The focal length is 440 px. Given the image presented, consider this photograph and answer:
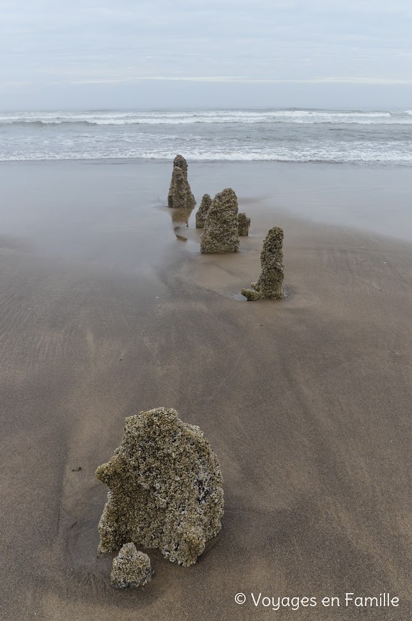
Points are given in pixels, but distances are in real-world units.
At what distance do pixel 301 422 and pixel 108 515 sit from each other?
209 centimetres

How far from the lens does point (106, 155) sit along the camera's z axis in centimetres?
2339

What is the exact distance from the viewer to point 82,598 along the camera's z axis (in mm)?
2750

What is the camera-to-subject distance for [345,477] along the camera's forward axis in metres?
3.67

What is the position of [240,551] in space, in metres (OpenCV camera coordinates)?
(0.24, 1.67, 3.05)

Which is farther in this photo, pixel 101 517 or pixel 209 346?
pixel 209 346

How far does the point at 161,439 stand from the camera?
3.06m

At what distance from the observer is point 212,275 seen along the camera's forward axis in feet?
26.8

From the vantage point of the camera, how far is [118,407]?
4.57 m

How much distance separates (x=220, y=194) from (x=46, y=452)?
6899mm

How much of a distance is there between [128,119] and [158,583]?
47977 millimetres

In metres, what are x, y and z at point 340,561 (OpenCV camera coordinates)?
(0.91, 1.70, 2.98)

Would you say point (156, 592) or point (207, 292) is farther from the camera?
point (207, 292)

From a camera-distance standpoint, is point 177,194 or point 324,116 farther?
point 324,116

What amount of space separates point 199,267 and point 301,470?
5.36 m

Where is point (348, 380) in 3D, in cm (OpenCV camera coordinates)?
(162, 79, 500)

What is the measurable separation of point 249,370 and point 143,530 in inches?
97.2

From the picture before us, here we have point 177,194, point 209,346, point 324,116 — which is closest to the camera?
point 209,346

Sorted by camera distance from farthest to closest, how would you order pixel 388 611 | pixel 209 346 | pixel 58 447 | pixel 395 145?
pixel 395 145 > pixel 209 346 > pixel 58 447 > pixel 388 611

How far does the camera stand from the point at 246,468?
148 inches

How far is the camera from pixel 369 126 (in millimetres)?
40625

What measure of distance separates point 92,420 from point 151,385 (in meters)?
0.79

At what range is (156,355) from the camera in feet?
18.1
